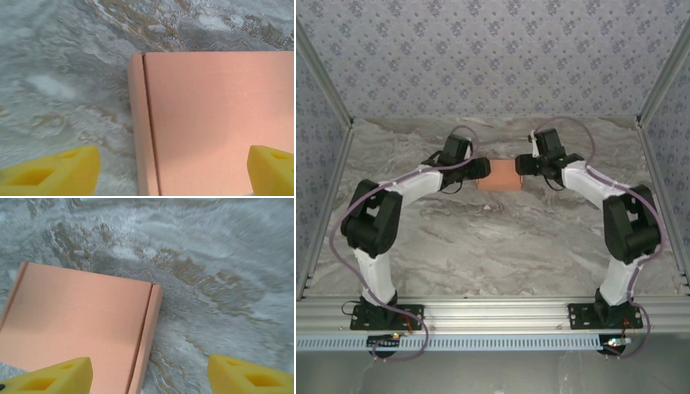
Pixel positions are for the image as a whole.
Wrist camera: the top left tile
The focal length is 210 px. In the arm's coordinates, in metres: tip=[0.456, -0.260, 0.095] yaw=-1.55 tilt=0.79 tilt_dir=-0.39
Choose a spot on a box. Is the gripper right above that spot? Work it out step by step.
Box: pixel (226, 127)
Going straight down, the gripper lands at: (152, 151)
Error right in the image ≈ 0.051 m
Error up in the image ≈ 0.015 m
Image right, in the arm's axes = (cos(yaw), sin(yaw)) = (cos(-1.55), sin(-1.55)) = (0.021, -1.000)
Image up, in the arm's axes = (-sin(yaw), cos(yaw)) = (1.000, 0.021)
Move = error right × image right + error up × image up = 0.051 × (0.021, -1.000) + 0.015 × (1.000, 0.021) = (0.016, -0.051) m
Target = tip + move = (0.456, -0.260) + (0.016, -0.051) = (0.472, -0.311) m
Length of the move = √(0.016² + (-0.051)²) = 0.053 m
Lined up (within 0.02 m)? 0.053 ≥ 0.02, so no
